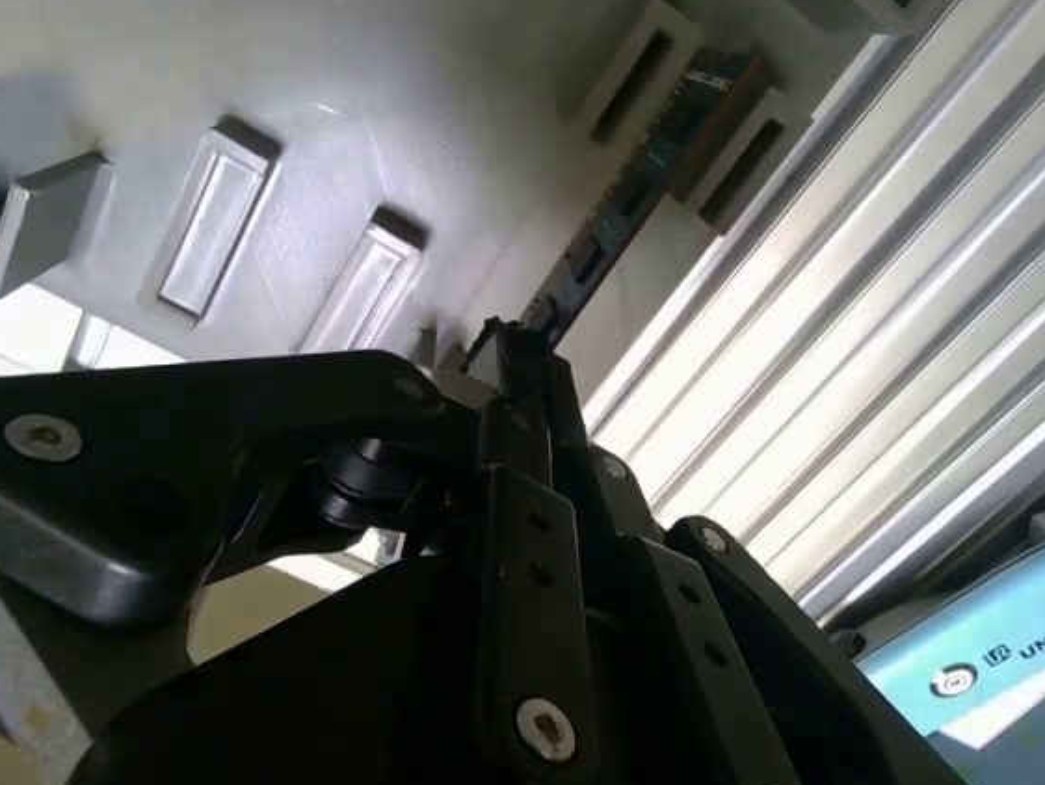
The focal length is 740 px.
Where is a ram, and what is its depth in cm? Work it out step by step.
Pixel: (646, 175)
Opposite edges: (534, 327), (732, 52)
Apparent size = sqrt((732 - 534)^2 + (327 - 52)^2) = 339 px
True size: about 6.7 cm
Depth = focal length * true size / apparent size = 740 * 6.7 / 339 = 14.6 cm
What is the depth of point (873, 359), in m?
0.248
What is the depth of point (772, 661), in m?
0.097
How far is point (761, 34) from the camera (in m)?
0.192
